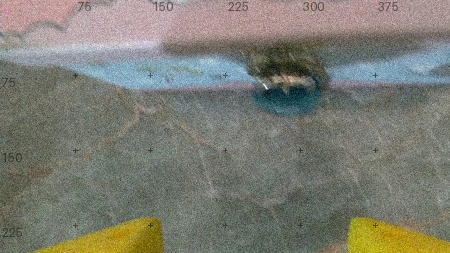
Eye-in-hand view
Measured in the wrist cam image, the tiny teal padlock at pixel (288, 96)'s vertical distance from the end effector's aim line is 29 mm up.
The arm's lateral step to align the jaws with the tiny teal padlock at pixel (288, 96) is 11 mm to the right.
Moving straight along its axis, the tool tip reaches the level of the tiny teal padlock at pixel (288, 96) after 34 mm.
